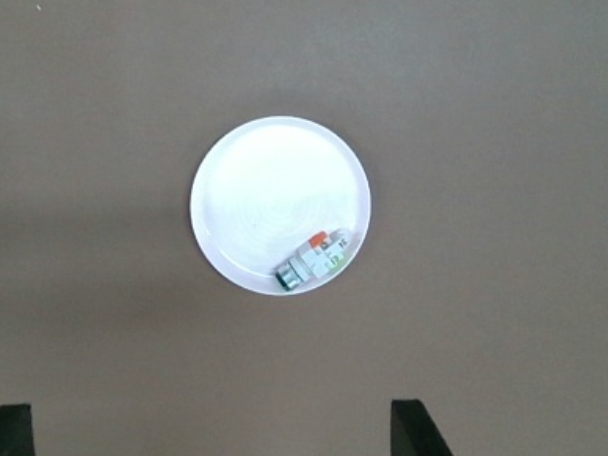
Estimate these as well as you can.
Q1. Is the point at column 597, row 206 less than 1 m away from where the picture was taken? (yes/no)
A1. Yes.

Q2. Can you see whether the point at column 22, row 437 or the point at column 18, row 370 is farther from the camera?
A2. point at column 18, row 370

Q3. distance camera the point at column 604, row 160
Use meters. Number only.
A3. 0.660

